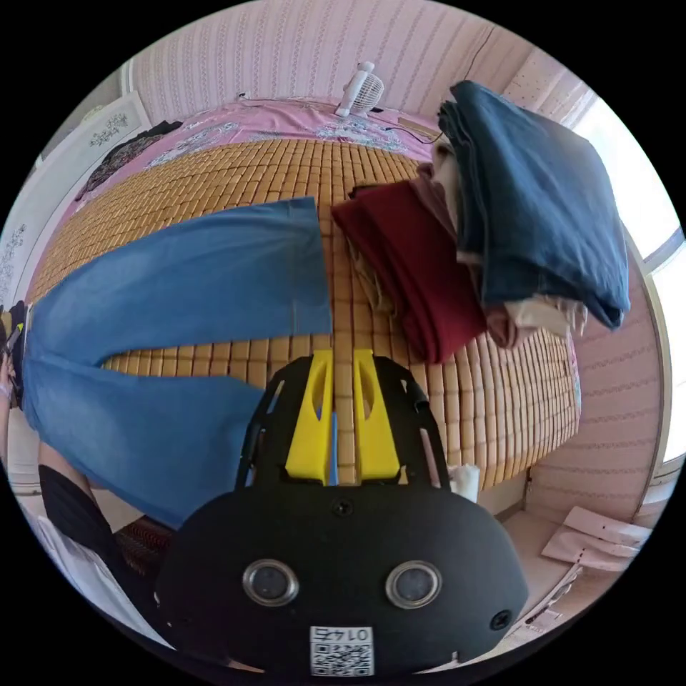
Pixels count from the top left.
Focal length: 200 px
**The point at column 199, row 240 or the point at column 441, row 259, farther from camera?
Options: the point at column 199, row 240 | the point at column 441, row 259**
the point at column 199, row 240

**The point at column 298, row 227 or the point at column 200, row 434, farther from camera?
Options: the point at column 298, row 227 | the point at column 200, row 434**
the point at column 298, row 227

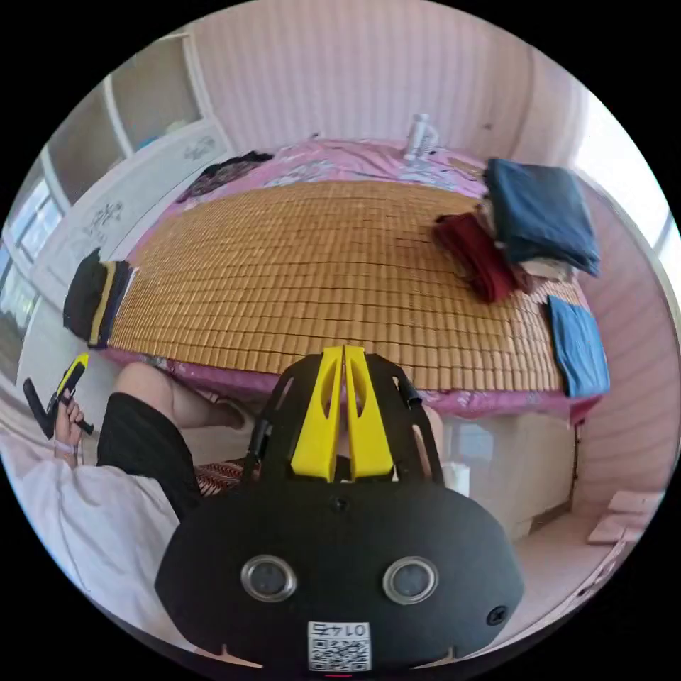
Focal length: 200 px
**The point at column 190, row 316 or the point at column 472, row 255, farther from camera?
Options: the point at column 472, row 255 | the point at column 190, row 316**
the point at column 190, row 316

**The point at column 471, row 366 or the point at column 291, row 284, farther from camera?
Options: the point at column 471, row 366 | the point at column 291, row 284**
the point at column 291, row 284

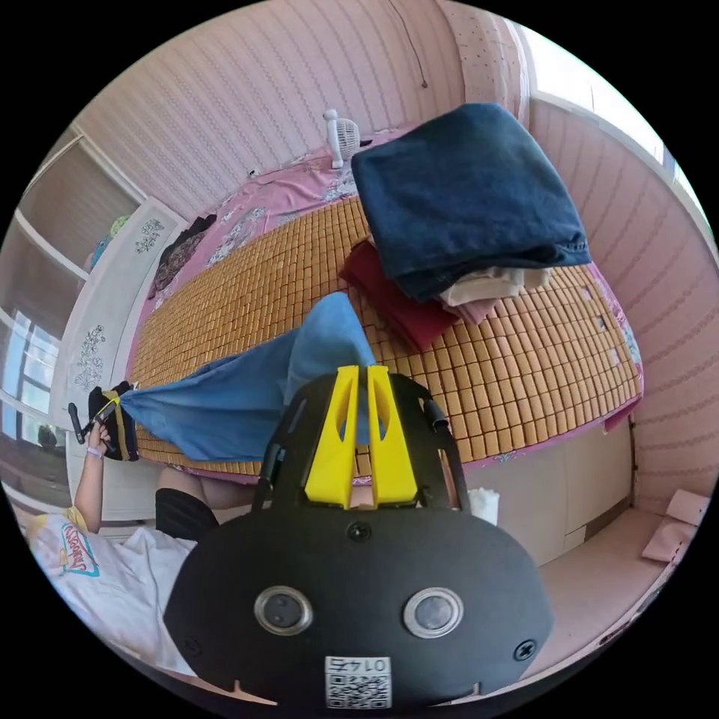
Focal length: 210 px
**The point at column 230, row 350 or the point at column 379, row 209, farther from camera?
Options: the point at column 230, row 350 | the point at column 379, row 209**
the point at column 230, row 350

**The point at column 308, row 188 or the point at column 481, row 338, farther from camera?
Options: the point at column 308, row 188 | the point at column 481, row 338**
the point at column 308, row 188

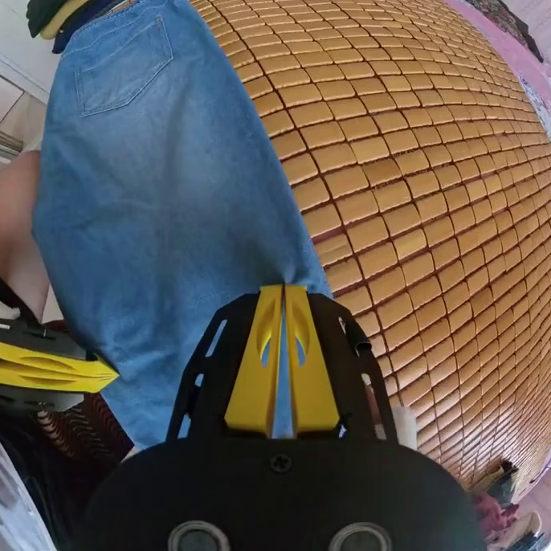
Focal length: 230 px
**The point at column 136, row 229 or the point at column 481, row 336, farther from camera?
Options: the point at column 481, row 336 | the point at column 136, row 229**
the point at column 481, row 336

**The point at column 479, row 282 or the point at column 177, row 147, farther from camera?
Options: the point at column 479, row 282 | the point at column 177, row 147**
the point at column 479, row 282

